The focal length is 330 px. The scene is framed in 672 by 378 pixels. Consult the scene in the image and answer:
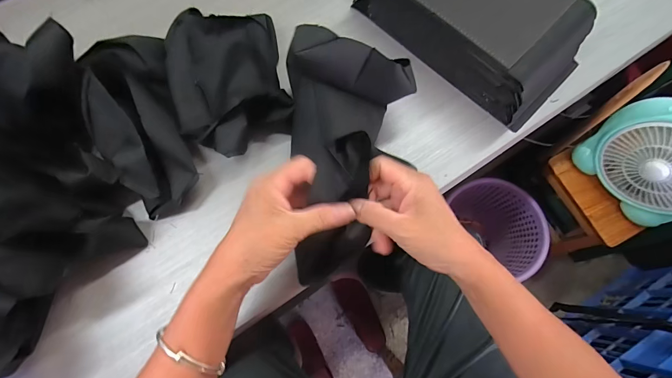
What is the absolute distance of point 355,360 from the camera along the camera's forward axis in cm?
101.6

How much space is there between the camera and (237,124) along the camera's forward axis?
1.297 feet

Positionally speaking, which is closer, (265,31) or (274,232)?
(274,232)

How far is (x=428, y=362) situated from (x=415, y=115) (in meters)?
0.34

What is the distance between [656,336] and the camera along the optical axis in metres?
0.67

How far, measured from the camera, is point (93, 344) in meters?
0.36

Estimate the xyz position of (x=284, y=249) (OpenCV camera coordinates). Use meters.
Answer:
(-0.043, 0.051, 0.281)

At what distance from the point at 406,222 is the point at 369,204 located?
38mm

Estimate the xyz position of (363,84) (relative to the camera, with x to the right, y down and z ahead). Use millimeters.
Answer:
(30, -116, 370)

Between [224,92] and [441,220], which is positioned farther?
[224,92]

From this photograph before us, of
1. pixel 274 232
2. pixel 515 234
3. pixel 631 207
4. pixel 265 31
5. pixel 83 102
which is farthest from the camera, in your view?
pixel 515 234

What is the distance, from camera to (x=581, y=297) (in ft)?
3.36

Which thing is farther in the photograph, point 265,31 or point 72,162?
point 265,31

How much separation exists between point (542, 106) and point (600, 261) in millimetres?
951

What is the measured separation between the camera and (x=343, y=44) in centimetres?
34.8

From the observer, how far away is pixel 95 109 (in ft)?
1.23

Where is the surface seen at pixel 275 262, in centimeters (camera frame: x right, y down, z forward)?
(-5.1, 6.2, 27.9)

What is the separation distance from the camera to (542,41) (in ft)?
1.30

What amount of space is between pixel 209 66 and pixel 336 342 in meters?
0.90

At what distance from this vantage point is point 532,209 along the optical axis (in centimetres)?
86.1

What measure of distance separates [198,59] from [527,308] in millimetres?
441

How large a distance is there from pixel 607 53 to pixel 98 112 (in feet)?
2.21

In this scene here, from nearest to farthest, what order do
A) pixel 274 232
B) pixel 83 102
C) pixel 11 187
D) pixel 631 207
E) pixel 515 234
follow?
1. pixel 274 232
2. pixel 11 187
3. pixel 83 102
4. pixel 631 207
5. pixel 515 234
